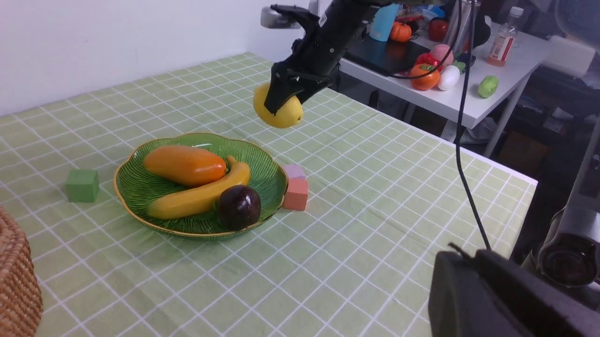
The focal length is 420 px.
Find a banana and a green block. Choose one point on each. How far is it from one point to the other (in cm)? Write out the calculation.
Banana: at (188, 202), depth ≈ 57.8 cm
Green block: at (82, 187), depth ≈ 57.3 cm
Gap across the image ≈ 14.3 cm
Depth gap = 57.8 − 57.3 = 0.5 cm
Total distance = √(gap across the image² + depth gap²) = √(14.3² + 0.5²) = 14.3 cm
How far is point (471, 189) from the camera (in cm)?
78.1
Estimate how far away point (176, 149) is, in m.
0.632
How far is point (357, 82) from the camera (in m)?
1.278
